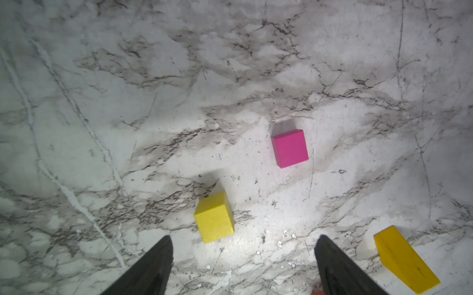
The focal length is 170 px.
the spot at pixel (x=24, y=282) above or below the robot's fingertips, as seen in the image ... below
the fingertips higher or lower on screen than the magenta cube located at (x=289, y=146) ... lower
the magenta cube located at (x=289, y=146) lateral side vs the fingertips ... right
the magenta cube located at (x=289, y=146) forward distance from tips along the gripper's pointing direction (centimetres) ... 8.6
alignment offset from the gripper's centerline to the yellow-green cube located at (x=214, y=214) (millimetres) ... 25 left; 28 down
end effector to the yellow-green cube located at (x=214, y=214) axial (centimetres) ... 4.9
